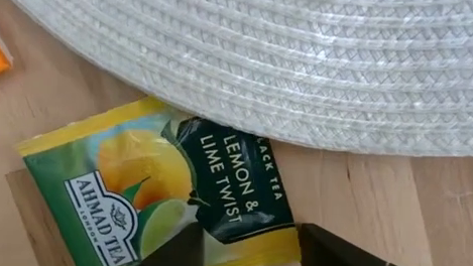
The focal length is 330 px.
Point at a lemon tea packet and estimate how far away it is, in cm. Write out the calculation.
Pixel: (143, 171)
Endpoints: (59, 229), (275, 162)
Apparent size = √((275 - 59)² + (229 - 162)²) = 226 px
True size ≈ 6.2 cm
Depth = focal length · true size / apparent size = 330 · 6.2 / 226 = 9.1 cm
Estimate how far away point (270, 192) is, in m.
0.086
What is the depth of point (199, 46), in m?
0.078
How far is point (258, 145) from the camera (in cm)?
8.4
